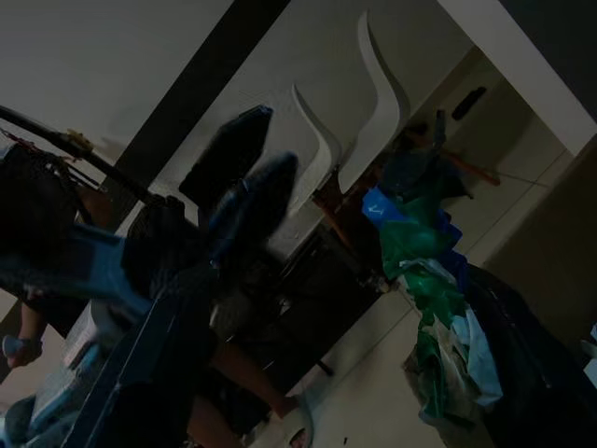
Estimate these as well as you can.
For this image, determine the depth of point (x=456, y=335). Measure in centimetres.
8.6 centimeters
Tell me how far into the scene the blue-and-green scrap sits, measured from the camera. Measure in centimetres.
9.1 centimeters
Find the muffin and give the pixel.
I can't tell, because I don't see any muffin.
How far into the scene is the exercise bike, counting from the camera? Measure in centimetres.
I'd need a view that shows the exercise bike, and this one doesn't.
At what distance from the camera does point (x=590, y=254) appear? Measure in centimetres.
34.1 centimeters
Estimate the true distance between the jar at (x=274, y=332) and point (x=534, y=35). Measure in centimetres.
I can't tell, because I don't see any jar.
